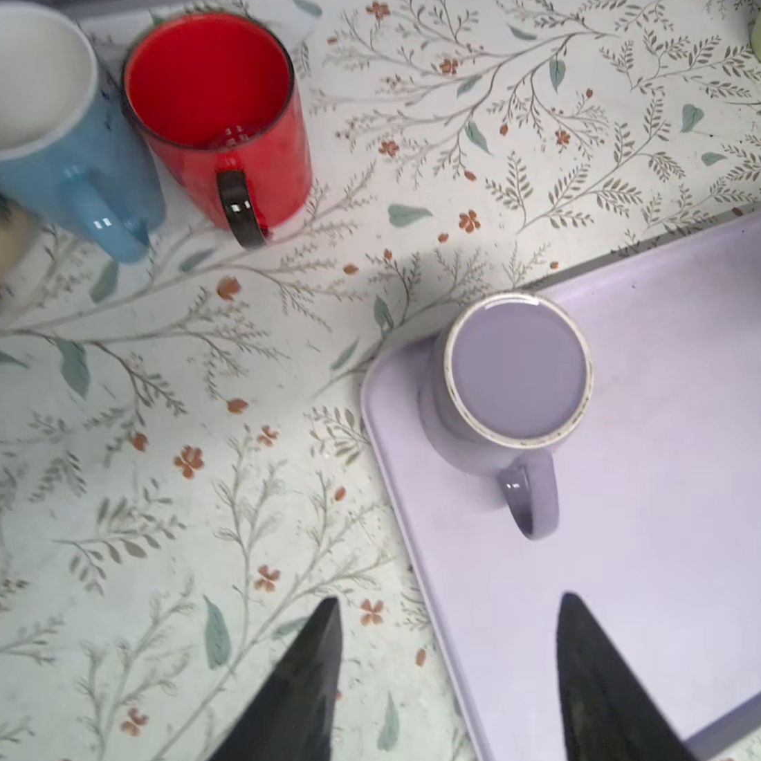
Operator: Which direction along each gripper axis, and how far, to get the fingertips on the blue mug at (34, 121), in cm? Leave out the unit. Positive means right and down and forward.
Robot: [-23.7, -8.0, 24.1]
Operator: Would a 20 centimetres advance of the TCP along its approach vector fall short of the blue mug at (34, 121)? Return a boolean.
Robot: true
